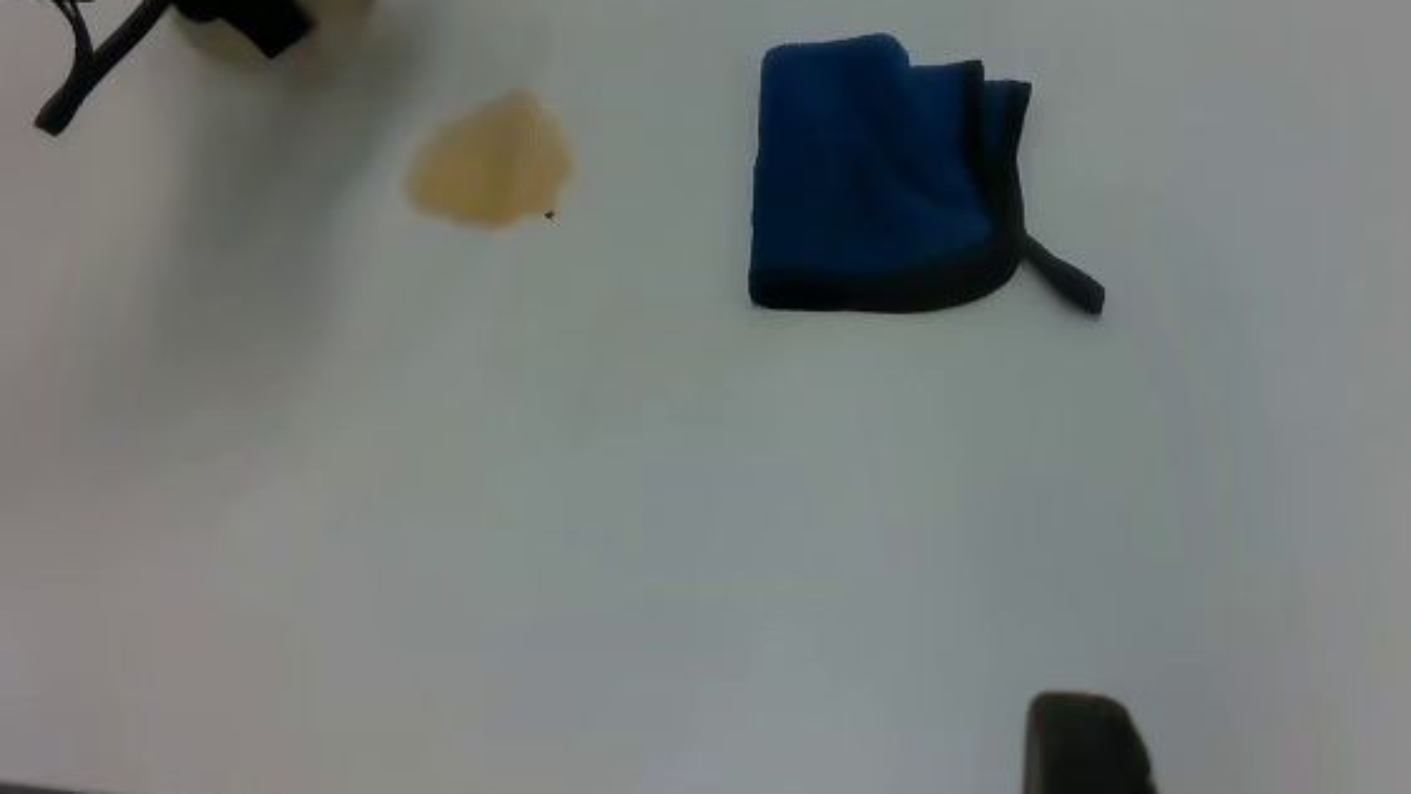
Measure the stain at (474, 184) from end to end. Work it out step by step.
Actual size ≈ 6.3 cm
Opposite edges: (423, 210), (565, 139)
Apparent size = √((565 - 423)² + (210 - 139)²) = 159 px
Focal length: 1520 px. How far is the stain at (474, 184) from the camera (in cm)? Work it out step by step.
Distance = focal length × actual size / apparent size = 1520 × 6.3 / 159 = 60.2 cm
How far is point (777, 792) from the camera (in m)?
0.474
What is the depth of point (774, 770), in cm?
47.8
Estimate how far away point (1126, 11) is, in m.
0.651
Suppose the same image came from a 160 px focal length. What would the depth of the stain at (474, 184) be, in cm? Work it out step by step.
Distance = focal length × actual size / apparent size = 160 × 6.3 / 159 = 6.3 cm
